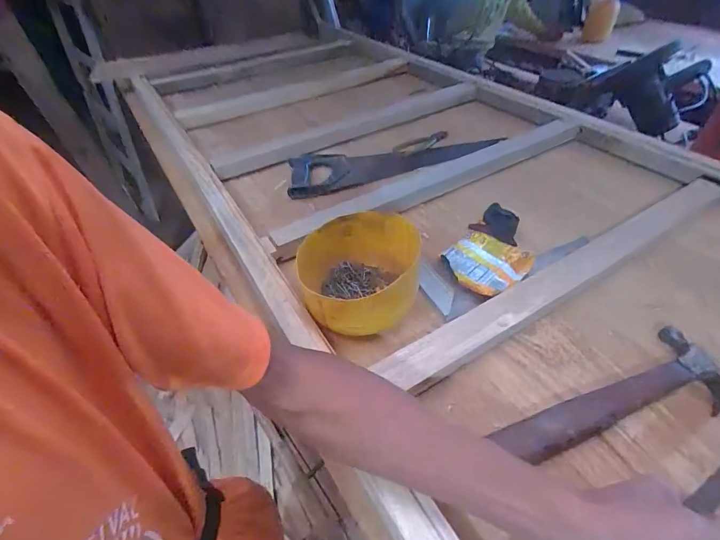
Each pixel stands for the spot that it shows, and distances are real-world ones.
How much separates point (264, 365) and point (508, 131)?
838mm

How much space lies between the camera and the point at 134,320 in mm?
226

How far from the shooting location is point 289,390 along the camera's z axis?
1.023 ft

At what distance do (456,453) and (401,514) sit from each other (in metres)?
0.082

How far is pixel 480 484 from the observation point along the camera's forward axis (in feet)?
0.896

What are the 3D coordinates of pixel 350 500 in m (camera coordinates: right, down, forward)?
(-0.034, 0.785, 1.239)

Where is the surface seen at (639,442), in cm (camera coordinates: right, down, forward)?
(29.5, 18.2, 38.4)

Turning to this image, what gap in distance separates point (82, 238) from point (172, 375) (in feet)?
0.372

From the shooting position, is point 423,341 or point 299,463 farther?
point 299,463

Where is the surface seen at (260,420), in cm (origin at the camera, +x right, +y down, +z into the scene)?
(-39.0, 59.2, 143.5)

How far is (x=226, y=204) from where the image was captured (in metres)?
0.664

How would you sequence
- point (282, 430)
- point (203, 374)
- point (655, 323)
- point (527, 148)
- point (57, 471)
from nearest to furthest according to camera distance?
point (57, 471) < point (203, 374) < point (655, 323) < point (527, 148) < point (282, 430)

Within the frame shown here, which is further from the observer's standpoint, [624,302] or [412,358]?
[624,302]

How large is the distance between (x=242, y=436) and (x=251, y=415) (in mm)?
82

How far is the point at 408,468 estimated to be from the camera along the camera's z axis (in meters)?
0.292

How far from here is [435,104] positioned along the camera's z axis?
94.6 centimetres

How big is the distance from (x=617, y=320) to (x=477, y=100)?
2.307ft

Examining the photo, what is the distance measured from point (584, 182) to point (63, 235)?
29.71 inches

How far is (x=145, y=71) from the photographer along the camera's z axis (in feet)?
4.175

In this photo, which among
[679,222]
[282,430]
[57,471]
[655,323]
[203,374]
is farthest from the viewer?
[282,430]

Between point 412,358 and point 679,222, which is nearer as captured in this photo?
point 412,358

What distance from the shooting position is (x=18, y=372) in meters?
0.175

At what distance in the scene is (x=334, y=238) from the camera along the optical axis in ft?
1.862
